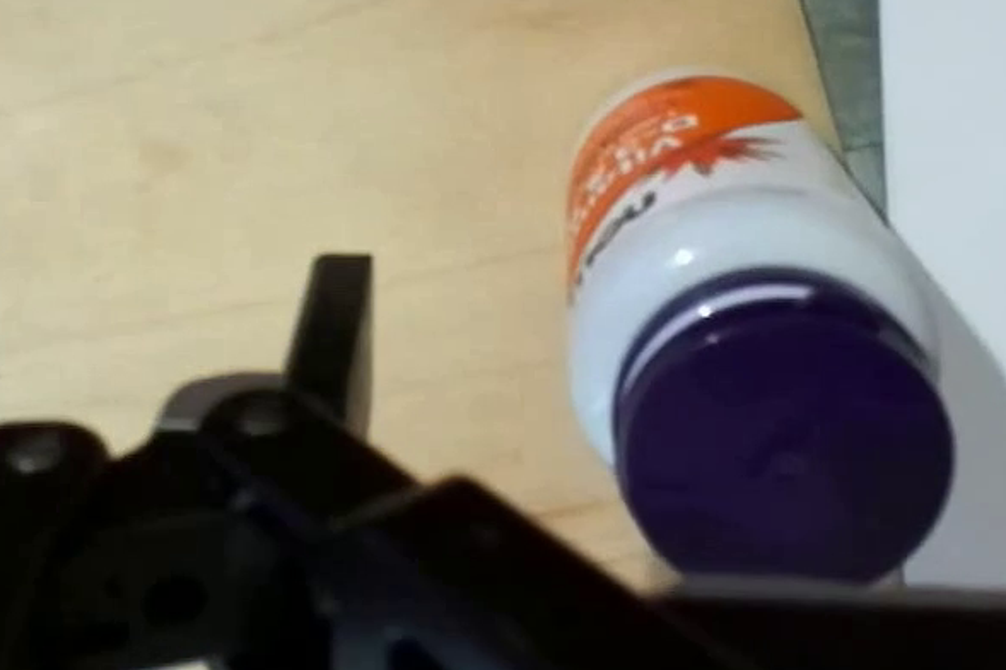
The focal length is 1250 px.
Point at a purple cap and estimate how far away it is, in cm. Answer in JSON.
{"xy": [781, 423], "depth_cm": 15.5}
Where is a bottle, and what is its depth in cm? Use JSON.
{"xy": [750, 346], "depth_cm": 15.3}
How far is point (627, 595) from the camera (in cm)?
8.7
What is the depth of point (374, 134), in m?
0.25
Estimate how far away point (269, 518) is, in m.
0.10
